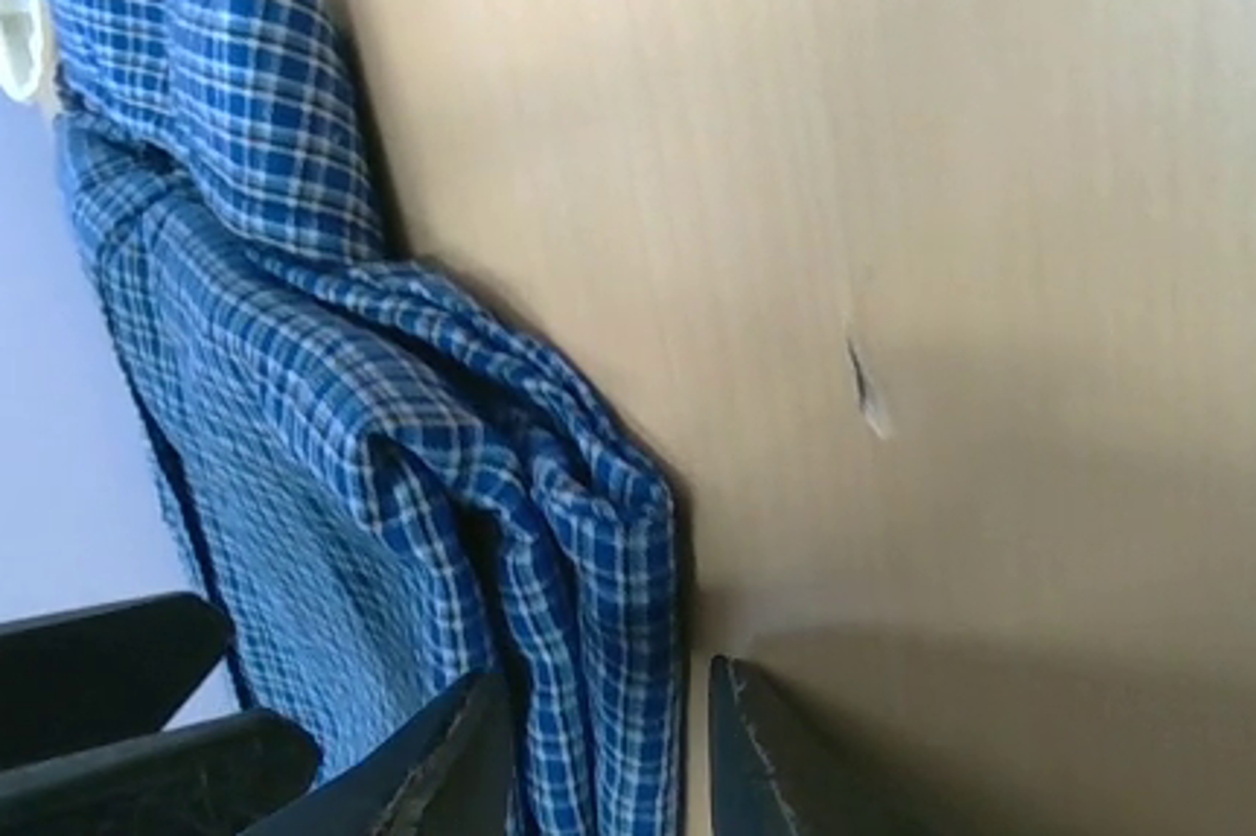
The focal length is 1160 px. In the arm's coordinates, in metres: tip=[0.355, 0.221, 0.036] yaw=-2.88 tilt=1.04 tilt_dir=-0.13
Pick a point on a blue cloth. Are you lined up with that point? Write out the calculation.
Blue cloth: pixel (415, 505)
Where the gripper would land if it went straight down: (652, 673)
Gap right in the image ≈ -0.037 m
Gap up in the image ≈ 0.013 m
Image right, in the arm's axes = (cos(yaw), sin(yaw)) = (cos(-2.88), sin(-2.88)) = (-0.966, -0.259)
Image up, in the arm's axes = (-sin(yaw), cos(yaw)) = (0.259, -0.966)
Move = gap right × image right + gap up × image up = -0.037 × (-0.966, -0.259) + 0.013 × (0.259, -0.966) = (0.039, -0.003) m
New position = tip + move = (0.355, 0.221) + (0.039, -0.003) = (0.394, 0.218) m
Distance to move = √(0.039² + (-0.003)²) = 0.039 m
Lined up (within 0.02 m)? 0.039 ≥ 0.02, so no
